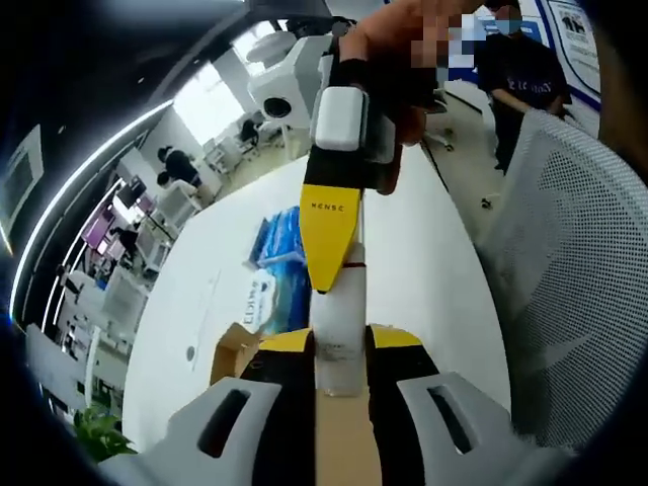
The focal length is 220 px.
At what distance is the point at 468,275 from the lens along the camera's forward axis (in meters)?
0.251

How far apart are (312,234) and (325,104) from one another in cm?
6.0

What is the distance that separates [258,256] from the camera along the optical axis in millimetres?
401

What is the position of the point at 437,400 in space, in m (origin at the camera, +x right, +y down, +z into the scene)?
(0.035, 0.053, 0.050)

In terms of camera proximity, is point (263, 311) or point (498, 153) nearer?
point (263, 311)

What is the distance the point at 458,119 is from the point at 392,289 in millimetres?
2532

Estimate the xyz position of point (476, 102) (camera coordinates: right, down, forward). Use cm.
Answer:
(172.7, -165.2, 178.3)

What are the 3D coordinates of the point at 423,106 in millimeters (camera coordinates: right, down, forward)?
(68, -100, 130)

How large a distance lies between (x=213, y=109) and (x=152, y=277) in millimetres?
4099

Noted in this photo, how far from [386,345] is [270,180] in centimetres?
75.4

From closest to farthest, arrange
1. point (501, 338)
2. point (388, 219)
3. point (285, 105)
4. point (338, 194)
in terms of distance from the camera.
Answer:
point (338, 194)
point (285, 105)
point (501, 338)
point (388, 219)

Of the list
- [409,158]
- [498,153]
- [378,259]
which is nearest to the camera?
[378,259]

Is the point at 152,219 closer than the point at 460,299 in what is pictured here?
No

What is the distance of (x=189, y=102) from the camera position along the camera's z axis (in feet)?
11.857

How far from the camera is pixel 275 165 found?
3.148 metres

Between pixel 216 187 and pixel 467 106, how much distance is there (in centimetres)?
443.5

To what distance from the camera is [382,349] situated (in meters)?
0.084

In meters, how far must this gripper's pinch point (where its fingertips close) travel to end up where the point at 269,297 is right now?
0.193

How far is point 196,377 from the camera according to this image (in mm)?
329

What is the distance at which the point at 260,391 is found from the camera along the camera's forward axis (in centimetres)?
5.4

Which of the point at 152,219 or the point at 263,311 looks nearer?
the point at 263,311

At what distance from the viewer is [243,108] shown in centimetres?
397.4

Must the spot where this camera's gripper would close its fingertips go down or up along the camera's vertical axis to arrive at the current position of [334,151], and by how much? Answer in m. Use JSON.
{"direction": "up", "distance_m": 0.090}

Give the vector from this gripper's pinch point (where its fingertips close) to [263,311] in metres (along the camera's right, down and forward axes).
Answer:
(-0.095, 0.050, 0.159)

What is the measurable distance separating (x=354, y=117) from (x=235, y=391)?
0.116 m

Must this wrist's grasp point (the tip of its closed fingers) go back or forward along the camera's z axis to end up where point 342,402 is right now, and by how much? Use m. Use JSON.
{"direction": "forward", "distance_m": 0.091}

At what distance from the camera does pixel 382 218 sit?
390 millimetres
